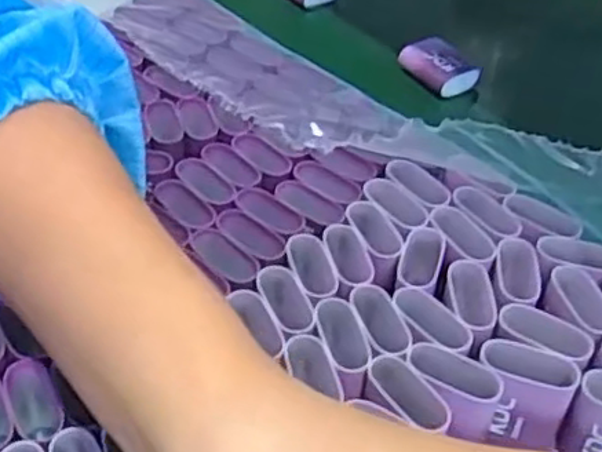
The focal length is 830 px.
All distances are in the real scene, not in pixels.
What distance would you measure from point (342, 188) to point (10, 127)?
0.152m

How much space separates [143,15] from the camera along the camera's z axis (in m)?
0.467

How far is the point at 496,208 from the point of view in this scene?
366 mm

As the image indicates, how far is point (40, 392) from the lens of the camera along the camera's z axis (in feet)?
1.028

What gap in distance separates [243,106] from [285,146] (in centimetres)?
3.6

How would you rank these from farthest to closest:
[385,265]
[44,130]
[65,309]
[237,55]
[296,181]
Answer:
[237,55], [296,181], [385,265], [44,130], [65,309]

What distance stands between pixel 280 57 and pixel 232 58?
0.026 meters

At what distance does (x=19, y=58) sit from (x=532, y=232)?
215 millimetres

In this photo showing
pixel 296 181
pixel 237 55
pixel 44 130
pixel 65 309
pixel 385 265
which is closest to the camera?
pixel 65 309

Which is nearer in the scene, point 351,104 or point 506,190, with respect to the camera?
point 506,190

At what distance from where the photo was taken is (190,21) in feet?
1.525

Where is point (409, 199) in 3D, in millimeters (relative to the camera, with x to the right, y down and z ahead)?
(48, -12, 369)

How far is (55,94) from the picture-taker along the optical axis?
289mm

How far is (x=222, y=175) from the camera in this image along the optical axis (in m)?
0.375

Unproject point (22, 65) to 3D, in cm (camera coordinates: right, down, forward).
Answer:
(-9.8, -5.6, 28.6)

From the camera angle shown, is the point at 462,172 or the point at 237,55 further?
the point at 237,55

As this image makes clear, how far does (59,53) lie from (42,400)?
13.0 centimetres

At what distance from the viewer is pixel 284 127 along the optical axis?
1.280 feet

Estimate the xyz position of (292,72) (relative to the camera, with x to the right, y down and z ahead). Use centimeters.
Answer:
(-0.4, -8.0, 43.3)

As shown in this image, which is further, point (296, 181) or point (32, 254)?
point (296, 181)

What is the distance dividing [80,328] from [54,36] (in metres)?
0.121

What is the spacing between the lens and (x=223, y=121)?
0.397m

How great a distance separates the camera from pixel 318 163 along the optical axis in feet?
1.249
